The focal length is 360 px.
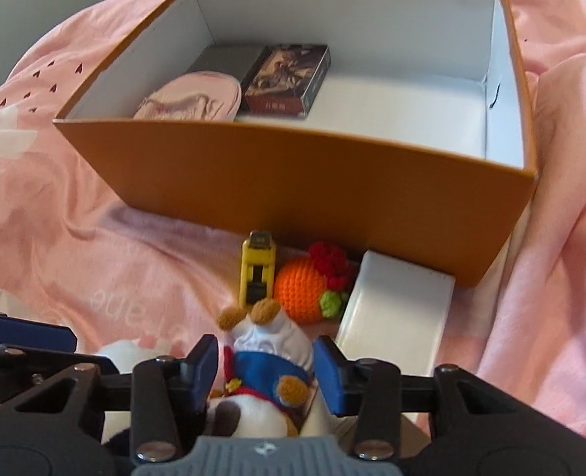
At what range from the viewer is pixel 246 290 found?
22.3cm

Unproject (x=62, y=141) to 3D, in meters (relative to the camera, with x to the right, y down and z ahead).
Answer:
(-0.247, -0.109, 0.338)

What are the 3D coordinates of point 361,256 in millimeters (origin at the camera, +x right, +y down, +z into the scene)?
(43, 11, 233)

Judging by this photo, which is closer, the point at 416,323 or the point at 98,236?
the point at 416,323

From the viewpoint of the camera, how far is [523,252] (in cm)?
16.4

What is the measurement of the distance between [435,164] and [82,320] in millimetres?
260

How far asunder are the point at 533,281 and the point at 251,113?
27.5 centimetres

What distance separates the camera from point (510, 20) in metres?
0.19

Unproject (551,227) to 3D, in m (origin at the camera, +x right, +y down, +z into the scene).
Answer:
(0.135, -0.007, 0.159)

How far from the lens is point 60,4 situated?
3.642 feet

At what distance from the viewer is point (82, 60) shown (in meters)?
0.41

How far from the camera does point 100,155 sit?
0.766 ft

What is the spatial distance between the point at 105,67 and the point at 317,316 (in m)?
0.25

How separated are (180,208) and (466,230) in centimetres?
19.6

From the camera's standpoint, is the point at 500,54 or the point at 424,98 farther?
the point at 424,98

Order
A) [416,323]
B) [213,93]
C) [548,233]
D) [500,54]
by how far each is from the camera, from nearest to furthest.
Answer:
[548,233] → [416,323] → [500,54] → [213,93]

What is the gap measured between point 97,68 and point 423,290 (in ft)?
0.93

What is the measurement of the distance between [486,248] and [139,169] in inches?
8.64

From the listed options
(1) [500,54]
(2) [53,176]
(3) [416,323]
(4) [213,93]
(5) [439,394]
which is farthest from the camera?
(2) [53,176]

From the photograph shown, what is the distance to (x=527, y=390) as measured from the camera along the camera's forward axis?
6.07 inches

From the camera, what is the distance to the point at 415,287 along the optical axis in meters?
0.21

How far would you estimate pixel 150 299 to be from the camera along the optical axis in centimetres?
24.7

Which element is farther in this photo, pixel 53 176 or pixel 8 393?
pixel 53 176
